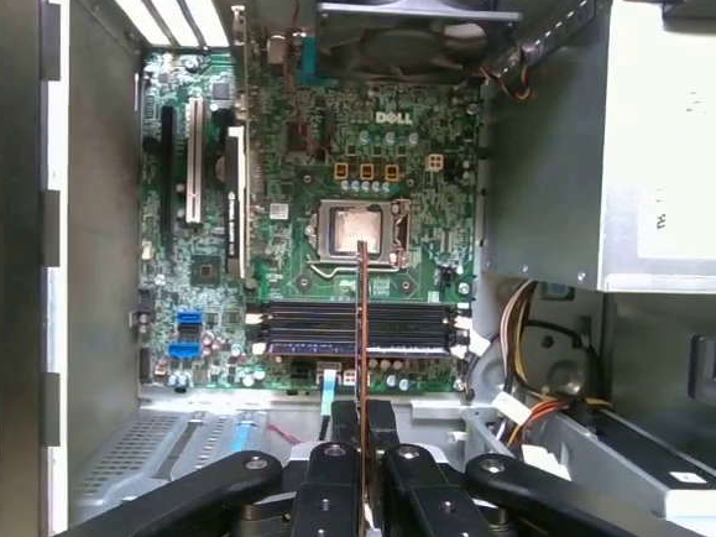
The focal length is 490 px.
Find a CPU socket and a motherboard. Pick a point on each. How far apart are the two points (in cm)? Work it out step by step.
CPU socket: at (343, 223), depth ~ 35.4 cm
Motherboard: at (277, 165), depth ~ 35.6 cm
Gap across the image ~ 6.4 cm
Depth gap = 35.6 - 35.4 = 0.2 cm
Total distance = sqrt(gap across the image**2 + depth gap**2) = sqrt(6.4**2 + 0.2**2) = 6.4 cm
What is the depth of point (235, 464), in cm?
11.0
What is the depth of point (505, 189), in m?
0.331
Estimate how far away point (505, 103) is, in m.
0.335
